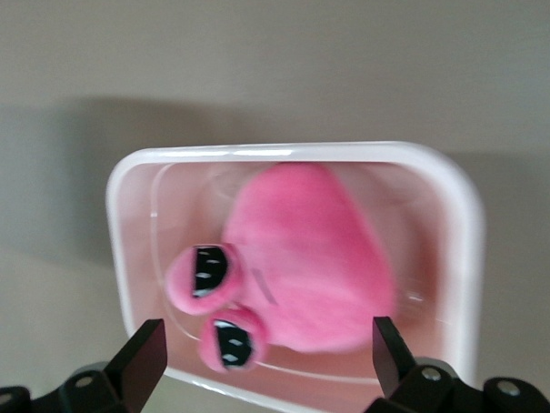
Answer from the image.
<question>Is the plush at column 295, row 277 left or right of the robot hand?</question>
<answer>Right.</answer>
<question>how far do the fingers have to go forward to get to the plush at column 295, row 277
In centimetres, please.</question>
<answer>13.6 centimetres.</answer>
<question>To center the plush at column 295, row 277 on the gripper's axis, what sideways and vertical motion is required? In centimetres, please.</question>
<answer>1.4 centimetres right; 2.6 centimetres down.</answer>
